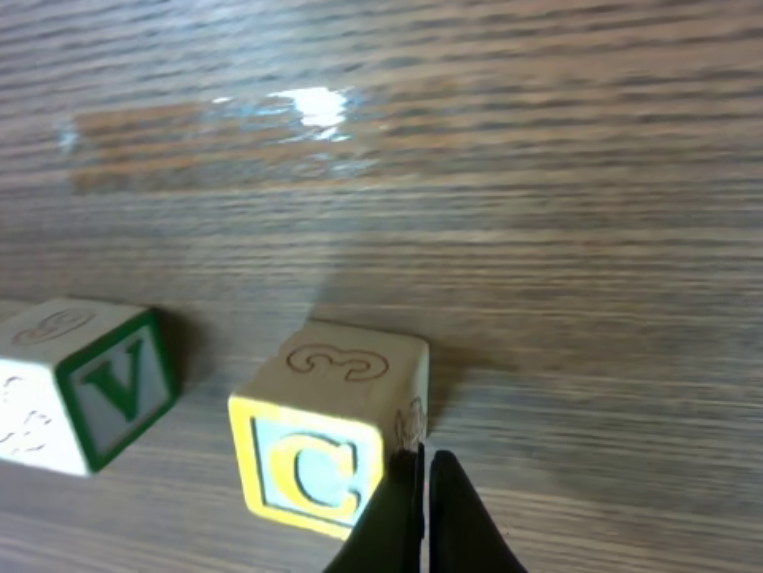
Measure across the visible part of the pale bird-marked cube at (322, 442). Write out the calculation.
Real span ~ 4.0 cm
Endpoints: (309, 529), (341, 326)
Apparent span = sqrt((341 - 309)**2 + (529 - 326)**2) = 206 px
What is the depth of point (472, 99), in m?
0.09
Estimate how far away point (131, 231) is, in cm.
11.9
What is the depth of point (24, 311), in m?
0.12
